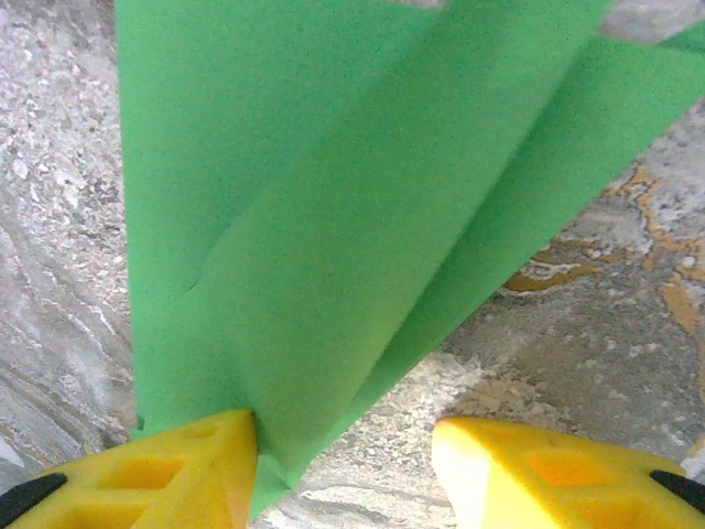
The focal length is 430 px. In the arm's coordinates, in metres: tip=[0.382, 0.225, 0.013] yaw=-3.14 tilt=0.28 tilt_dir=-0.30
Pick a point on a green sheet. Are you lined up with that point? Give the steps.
Green sheet: pixel (346, 168)
Spot straight below the gripper: (358, 427)
Offset right in the picture ≈ 0.000 m
Offset up in the picture ≈ 0.056 m
Picture right, in the arm's axes = (cos(yaw), sin(yaw)) = (cos(-3.14), sin(-3.14)) = (-1.000, -0.002)
Picture up, in the arm's axes = (-sin(yaw), cos(yaw)) = (0.002, -1.000)
Move = offset right × picture right + offset up × picture up = 0.000 × (-1.000, -0.002) + 0.056 × (0.002, -1.000) = (0.000, -0.056) m
New position = tip + move = (0.382, 0.225) + (0.000, -0.056) = (0.382, 0.169) m
Length of the move = √(0.000² + (-0.056)²) = 0.056 m
Lined up (within 0.02 m)? 0.056 ≥ 0.02, so no
